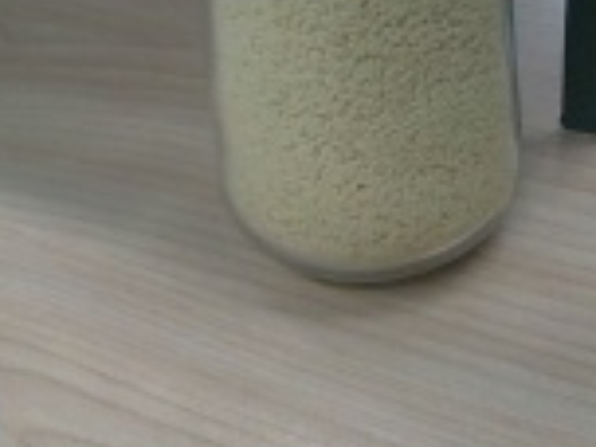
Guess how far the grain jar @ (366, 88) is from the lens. 0.147 meters.
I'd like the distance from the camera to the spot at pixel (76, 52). 0.273 meters.
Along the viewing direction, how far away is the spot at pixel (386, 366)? 0.164 meters.
